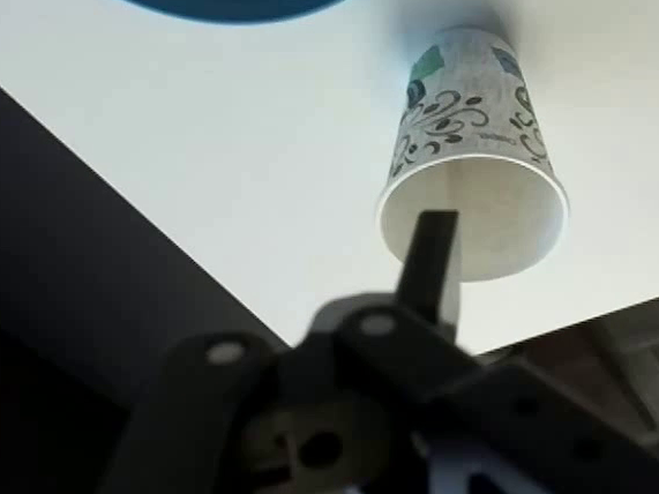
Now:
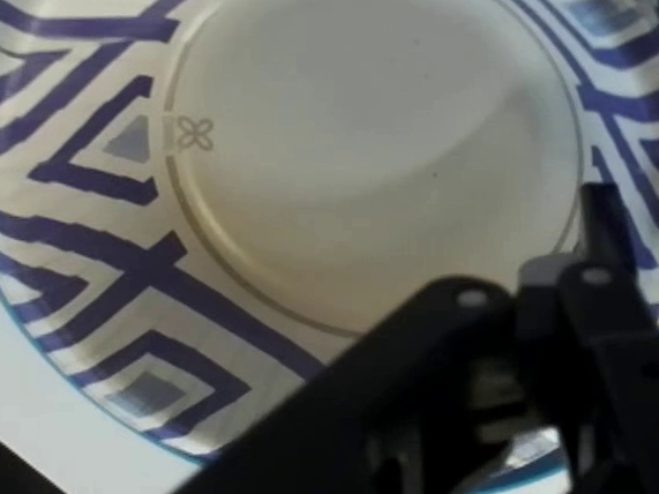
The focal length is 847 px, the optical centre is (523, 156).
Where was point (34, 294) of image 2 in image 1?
out of view
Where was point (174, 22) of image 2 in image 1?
out of view
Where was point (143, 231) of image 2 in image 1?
out of view
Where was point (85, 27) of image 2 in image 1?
out of view
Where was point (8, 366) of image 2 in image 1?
out of view
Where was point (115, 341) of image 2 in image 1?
out of view
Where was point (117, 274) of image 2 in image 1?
out of view
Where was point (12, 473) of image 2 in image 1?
out of view
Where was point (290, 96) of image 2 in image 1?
out of view
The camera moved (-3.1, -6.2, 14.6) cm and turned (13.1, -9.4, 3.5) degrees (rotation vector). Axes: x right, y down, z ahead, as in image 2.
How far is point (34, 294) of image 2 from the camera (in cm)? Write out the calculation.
In image 1: out of view, so can't triangulate
Estimated depth ~ 18.0 cm
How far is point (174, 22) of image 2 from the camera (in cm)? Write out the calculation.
In image 1: out of view, so can't triangulate
Estimated depth ~ 18.4 cm
